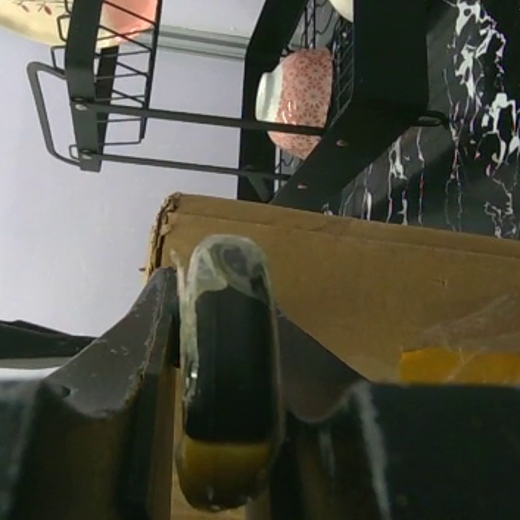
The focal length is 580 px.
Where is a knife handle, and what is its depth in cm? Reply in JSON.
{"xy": [230, 377], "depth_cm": 6.9}
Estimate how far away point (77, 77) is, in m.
0.361
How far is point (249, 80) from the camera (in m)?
0.804
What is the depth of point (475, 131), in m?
0.340
